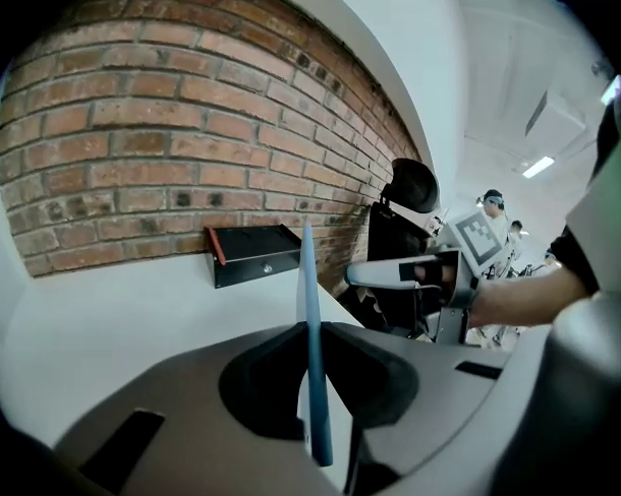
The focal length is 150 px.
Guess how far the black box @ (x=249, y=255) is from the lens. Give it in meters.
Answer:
It's about 0.326 m away.
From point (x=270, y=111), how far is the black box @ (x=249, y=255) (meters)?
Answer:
About 0.354 m.
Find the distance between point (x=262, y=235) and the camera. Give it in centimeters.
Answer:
41.6 cm.
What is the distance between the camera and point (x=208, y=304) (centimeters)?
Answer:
Point (x=208, y=304) sits about 26.0 cm away.
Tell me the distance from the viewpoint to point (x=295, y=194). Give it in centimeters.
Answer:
Somewhere near 48.7 cm.
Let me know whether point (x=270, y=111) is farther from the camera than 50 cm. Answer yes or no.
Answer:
No.
